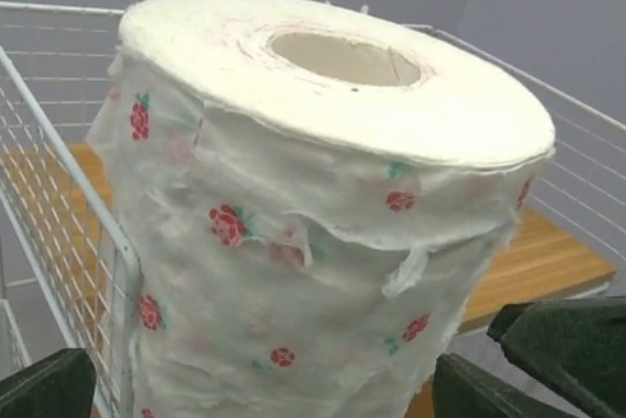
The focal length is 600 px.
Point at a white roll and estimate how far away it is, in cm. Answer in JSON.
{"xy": [322, 169], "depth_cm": 11.6}
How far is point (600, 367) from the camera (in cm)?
12.4
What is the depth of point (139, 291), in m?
0.154
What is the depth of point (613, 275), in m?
0.338
